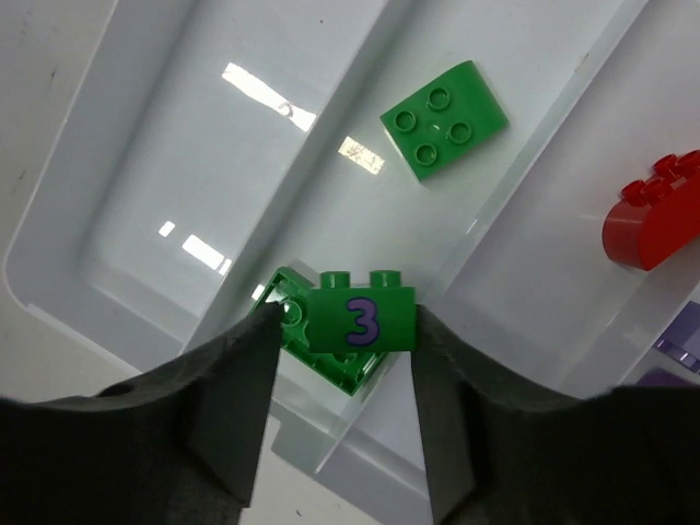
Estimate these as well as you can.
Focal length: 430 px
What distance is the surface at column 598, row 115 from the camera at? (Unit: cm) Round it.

19 cm or so.

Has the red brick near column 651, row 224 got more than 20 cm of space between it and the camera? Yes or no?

no

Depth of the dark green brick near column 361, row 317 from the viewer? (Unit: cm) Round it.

That's 13 cm.

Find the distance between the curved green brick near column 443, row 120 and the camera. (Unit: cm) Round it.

It's about 18 cm away.

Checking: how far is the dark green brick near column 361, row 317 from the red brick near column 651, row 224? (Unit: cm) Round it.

Close to 12 cm.

